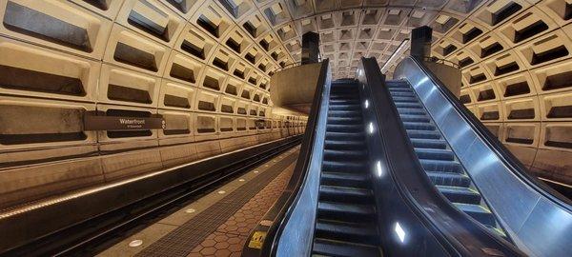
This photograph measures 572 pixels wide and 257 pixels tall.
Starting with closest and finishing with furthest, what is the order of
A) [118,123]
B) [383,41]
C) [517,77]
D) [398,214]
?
[398,214]
[118,123]
[517,77]
[383,41]

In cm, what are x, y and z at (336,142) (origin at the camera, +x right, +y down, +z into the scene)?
(115, 32, 500)

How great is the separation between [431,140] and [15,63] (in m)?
7.69

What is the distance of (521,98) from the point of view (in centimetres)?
855

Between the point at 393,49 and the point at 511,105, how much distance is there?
6.38m

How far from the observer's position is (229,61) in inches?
345

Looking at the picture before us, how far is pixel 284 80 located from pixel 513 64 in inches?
367

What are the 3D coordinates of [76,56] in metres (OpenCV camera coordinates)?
(-3.80, -1.31, 3.95)

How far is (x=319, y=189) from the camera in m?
3.91

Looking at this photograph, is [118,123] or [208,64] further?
[208,64]

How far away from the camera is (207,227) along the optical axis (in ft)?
12.7

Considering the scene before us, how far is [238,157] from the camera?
8.98m

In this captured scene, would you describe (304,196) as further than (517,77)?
No

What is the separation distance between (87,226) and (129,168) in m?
1.49

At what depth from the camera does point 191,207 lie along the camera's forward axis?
480cm

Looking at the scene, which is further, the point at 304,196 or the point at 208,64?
the point at 208,64

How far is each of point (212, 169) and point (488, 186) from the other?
22.2 feet

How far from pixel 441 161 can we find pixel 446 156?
231mm

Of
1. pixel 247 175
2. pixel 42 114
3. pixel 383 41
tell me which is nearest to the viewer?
pixel 42 114

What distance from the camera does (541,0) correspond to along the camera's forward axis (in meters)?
6.16

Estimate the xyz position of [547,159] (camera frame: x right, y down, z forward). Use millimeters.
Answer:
(9112, 1079, 7566)

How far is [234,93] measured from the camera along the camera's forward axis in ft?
33.0

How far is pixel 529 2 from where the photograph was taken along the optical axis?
6359mm
